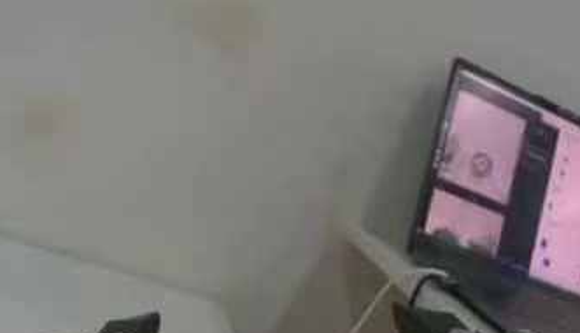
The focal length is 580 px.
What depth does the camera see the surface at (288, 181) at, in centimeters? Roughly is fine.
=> It's 74 centimeters away.
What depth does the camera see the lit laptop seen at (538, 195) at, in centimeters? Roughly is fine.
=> It's 77 centimeters away.
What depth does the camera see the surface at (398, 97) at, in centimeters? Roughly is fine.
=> It's 76 centimeters away.
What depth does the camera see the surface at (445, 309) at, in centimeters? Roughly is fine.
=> It's 54 centimeters away.
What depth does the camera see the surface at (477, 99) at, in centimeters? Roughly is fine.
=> It's 75 centimeters away.
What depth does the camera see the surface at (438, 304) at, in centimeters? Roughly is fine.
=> It's 55 centimeters away.
